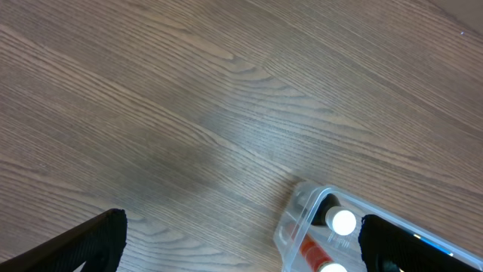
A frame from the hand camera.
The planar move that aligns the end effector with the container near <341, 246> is 16.6 centimetres to the right and 27.4 centimetres down.
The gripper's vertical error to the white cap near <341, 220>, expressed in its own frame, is 14.1 centimetres down.
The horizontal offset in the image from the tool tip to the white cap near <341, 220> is 11.6 centimetres to the right.
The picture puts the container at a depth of 41.0 centimetres.
